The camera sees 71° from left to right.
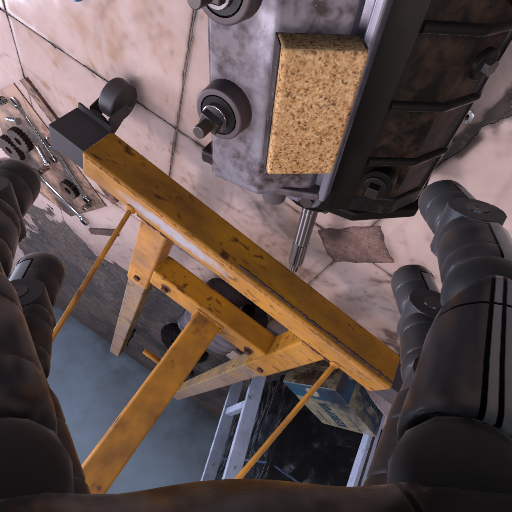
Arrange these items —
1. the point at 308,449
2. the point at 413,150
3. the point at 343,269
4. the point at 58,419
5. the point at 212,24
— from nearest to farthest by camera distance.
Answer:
1. the point at 58,419
2. the point at 212,24
3. the point at 413,150
4. the point at 343,269
5. the point at 308,449

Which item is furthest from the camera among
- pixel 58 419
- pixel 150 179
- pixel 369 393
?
pixel 369 393

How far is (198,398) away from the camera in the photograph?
7.811 ft

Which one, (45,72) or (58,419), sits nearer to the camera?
(58,419)

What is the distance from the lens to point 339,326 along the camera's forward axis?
64.3 cm

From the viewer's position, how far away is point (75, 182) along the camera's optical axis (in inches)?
40.17

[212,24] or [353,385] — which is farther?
[353,385]

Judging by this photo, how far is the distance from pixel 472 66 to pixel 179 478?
103.30 inches

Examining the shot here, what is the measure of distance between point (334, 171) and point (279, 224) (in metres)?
0.38

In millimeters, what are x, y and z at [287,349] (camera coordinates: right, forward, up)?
(66, 742, -195)

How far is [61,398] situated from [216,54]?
8.434 feet

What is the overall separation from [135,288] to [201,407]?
1844 mm

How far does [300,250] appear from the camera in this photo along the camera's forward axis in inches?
22.23

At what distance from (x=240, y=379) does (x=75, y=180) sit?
2.460 feet

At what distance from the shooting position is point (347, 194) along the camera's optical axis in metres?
0.40

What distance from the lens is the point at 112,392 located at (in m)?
2.39

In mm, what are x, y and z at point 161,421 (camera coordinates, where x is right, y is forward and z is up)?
(-636, 2396, -1114)

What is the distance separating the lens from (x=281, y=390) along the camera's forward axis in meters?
1.26

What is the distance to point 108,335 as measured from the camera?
7.801ft

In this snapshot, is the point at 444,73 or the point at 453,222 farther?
the point at 444,73

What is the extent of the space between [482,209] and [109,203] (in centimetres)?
106.1

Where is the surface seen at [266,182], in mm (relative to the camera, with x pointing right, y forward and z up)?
(11, 374, 77)

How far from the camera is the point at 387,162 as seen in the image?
0.36 meters
